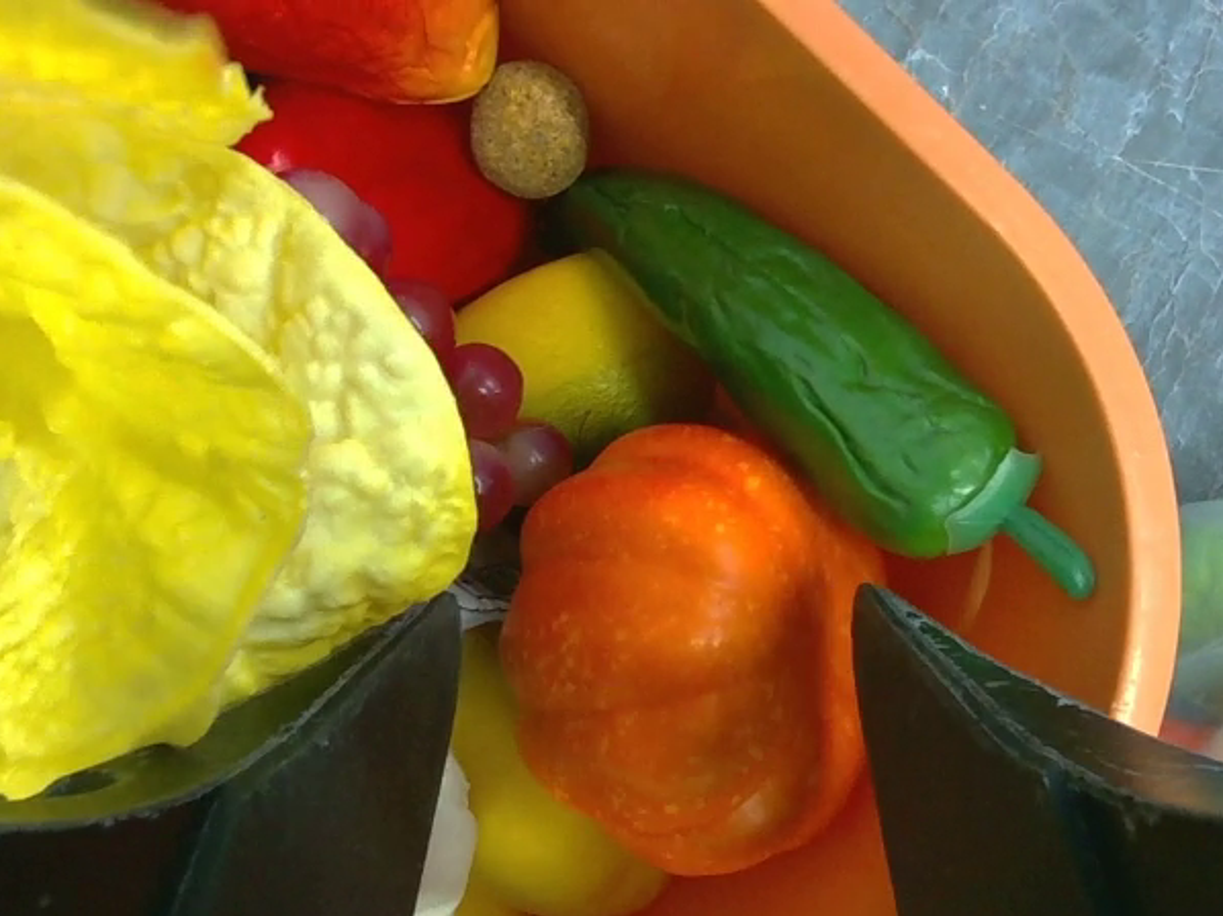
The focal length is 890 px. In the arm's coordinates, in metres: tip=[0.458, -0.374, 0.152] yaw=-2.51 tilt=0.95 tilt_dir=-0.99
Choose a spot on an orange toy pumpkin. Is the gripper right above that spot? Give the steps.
Orange toy pumpkin: pixel (684, 634)
Spot straight below the gripper: (652, 603)
Gap right in the image ≈ 0.005 m
Gap up in the image ≈ -0.004 m
Image right, in the arm's axes = (cos(yaw), sin(yaw)) = (cos(-2.51), sin(-2.51)) = (-0.807, -0.590)
Image up, in the arm's axes = (-sin(yaw), cos(yaw)) = (0.590, -0.807)
Move = gap right * image right + gap up * image up = 0.005 * (-0.807, -0.590) + (-0.004) * (0.590, -0.807) = (-0.006, 0.000) m
Target = tip + move = (0.458, -0.374) + (-0.006, 0.000) = (0.452, -0.374) m
Distance to move = sqrt((-0.006)^2 + 0.000^2) = 0.006 m
Lined up (within 0.02 m)? 0.006 < 0.02, so yes
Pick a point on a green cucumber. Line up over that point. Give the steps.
Green cucumber: pixel (827, 379)
Spot straight below the gripper: (652, 603)
Gap right in the image ≈ 0.029 m
Gap up in the image ≈ 0.037 m
Image right, in the arm's axes = (cos(yaw), sin(yaw)) = (cos(-2.51), sin(-2.51)) = (-0.807, -0.590)
Image up, in the arm's axes = (-sin(yaw), cos(yaw)) = (0.590, -0.807)
Move = gap right * image right + gap up * image up = 0.029 * (-0.807, -0.590) + 0.037 * (0.590, -0.807) = (-0.002, -0.047) m
Target = tip + move = (0.458, -0.374) + (-0.002, -0.047) = (0.456, -0.421) m
Distance to move = sqrt((-0.002)^2 + (-0.047)^2) = 0.047 m
Lined up already (within 0.02 m)? 0.047 >= 0.02, so no
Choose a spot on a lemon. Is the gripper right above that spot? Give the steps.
Lemon: pixel (592, 358)
Spot straight below the gripper: (652, 603)
Gap right in the image ≈ -0.010 m
Gap up in the image ≈ 0.048 m
Image right, in the arm's axes = (cos(yaw), sin(yaw)) = (cos(-2.51), sin(-2.51)) = (-0.807, -0.590)
Image up, in the arm's axes = (-sin(yaw), cos(yaw)) = (0.590, -0.807)
Move = gap right * image right + gap up * image up = -0.010 * (-0.807, -0.590) + 0.048 * (0.590, -0.807) = (0.036, -0.033) m
Target = tip + move = (0.458, -0.374) + (0.036, -0.033) = (0.494, -0.407) m
Distance to move = sqrt(0.036^2 + (-0.033)^2) = 0.049 m
Lined up (within 0.02 m)? 0.049 >= 0.02, so no
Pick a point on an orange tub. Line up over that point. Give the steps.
Orange tub: pixel (1011, 266)
Spot straight below the gripper: (652, 603)
Gap right in the image ≈ 0.052 m
Gap up in the image ≈ 0.050 m
Image right, in the arm's axes = (cos(yaw), sin(yaw)) = (cos(-2.51), sin(-2.51)) = (-0.807, -0.590)
Image up, in the arm's axes = (-sin(yaw), cos(yaw)) = (0.590, -0.807)
Move = gap right * image right + gap up * image up = 0.052 * (-0.807, -0.590) + 0.050 * (0.590, -0.807) = (-0.012, -0.071) m
Target = tip + move = (0.458, -0.374) + (-0.012, -0.071) = (0.446, -0.445) m
Distance to move = sqrt((-0.012)^2 + (-0.071)^2) = 0.072 m
Lined up already (within 0.02 m)? 0.072 >= 0.02, so no
